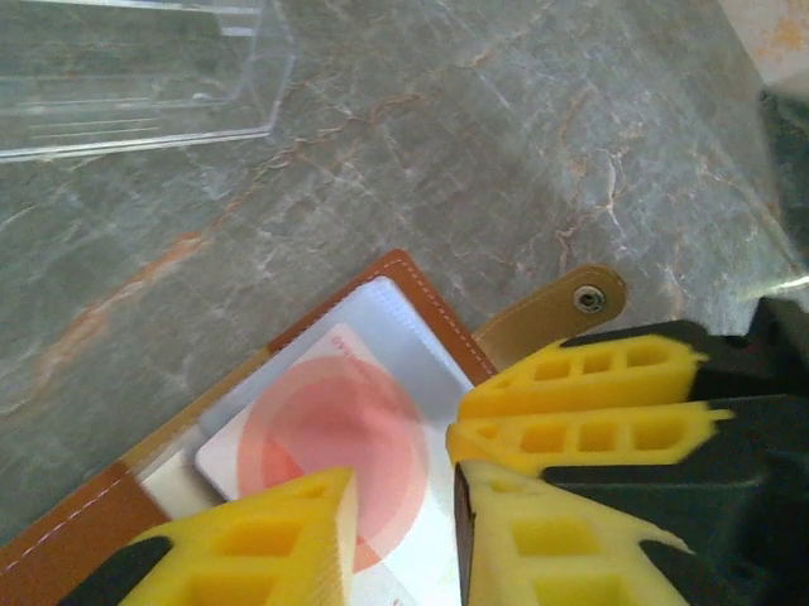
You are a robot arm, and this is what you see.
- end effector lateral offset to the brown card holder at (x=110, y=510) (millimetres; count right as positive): -63
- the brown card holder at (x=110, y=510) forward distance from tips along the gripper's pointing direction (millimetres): 6
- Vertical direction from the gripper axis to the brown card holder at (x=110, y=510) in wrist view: down
